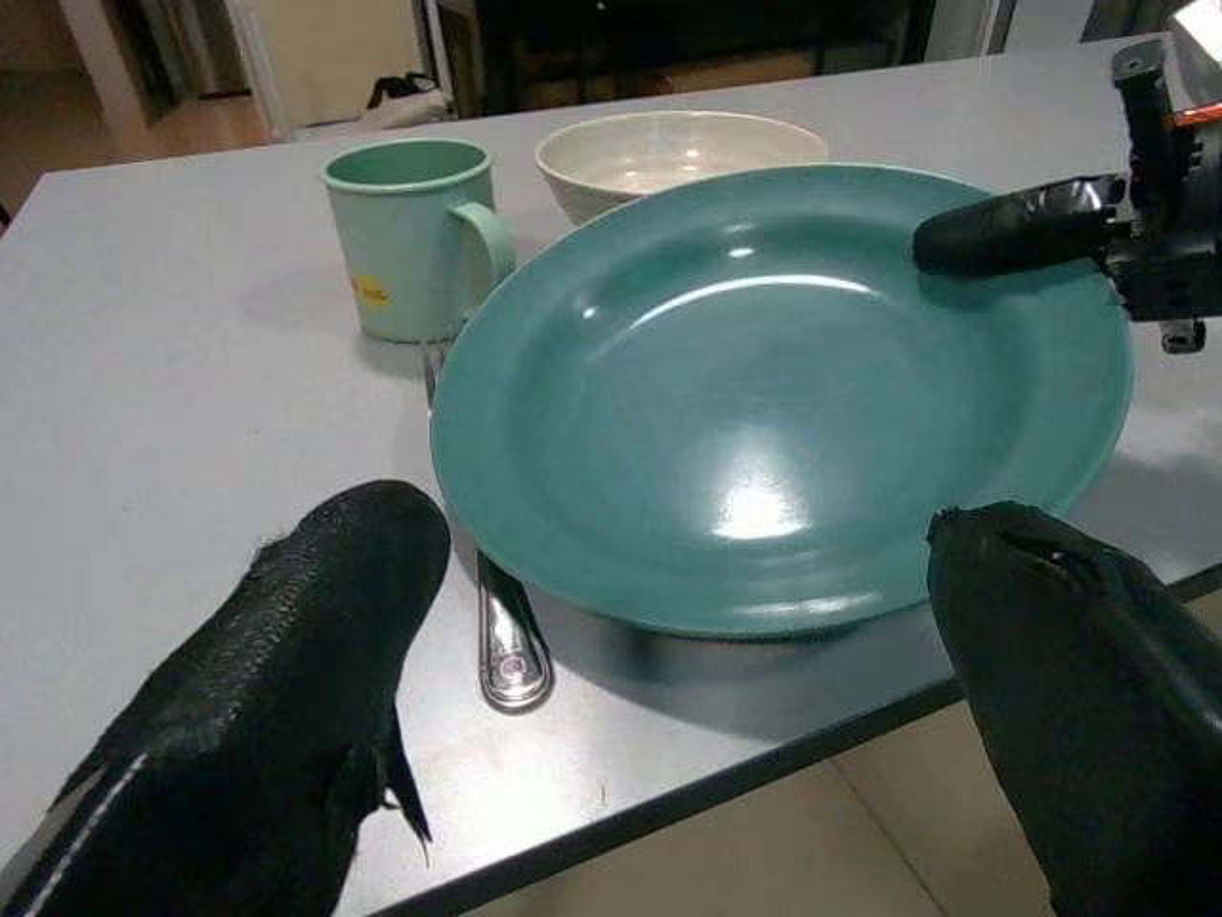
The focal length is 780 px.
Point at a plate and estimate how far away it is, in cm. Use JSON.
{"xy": [711, 415], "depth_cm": 28.5}
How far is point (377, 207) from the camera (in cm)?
33.0
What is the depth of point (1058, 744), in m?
0.073
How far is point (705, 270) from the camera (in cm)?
33.0
